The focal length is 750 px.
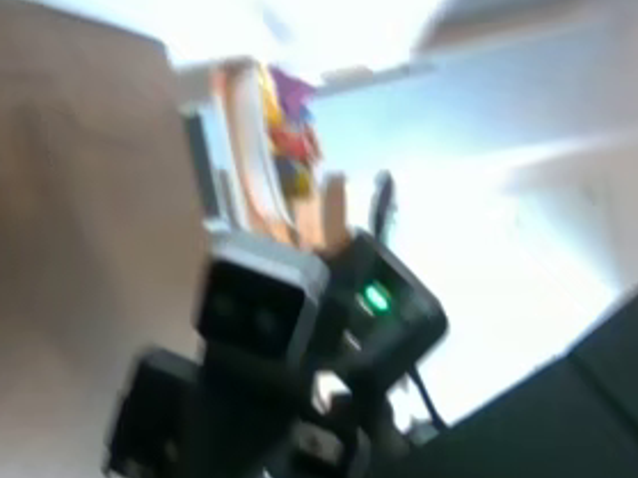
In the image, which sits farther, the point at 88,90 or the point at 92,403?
the point at 88,90

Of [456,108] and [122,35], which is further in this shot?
[456,108]

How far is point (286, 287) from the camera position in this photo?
27.6 centimetres

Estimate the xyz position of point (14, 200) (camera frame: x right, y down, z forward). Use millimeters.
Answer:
(-179, -24, 416)

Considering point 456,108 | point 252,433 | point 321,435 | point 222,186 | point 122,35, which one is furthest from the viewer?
point 456,108

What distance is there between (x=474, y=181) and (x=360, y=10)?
228.6 cm

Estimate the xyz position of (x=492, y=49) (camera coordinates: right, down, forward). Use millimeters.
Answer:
(668, -756, 3246)

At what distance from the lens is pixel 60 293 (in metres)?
0.456

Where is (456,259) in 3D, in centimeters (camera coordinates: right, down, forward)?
(55.4, 9.2, 332.6)

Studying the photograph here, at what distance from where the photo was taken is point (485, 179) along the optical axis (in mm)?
3303

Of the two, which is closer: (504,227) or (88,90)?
(88,90)

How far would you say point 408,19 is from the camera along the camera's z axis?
49.72 inches

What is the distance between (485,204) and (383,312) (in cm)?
302.1

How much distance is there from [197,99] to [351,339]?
92.5 cm

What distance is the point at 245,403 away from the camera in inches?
11.52

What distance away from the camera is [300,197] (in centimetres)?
136.6

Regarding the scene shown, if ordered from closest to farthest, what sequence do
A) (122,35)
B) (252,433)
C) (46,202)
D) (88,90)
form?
(252,433) → (46,202) → (88,90) → (122,35)

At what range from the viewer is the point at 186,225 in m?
0.839

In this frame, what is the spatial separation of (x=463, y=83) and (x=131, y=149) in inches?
107.81

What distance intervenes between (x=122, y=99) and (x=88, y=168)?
138mm

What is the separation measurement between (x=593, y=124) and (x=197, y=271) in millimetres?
2761

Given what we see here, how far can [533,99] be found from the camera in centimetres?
327.1

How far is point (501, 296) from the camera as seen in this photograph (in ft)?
10.981
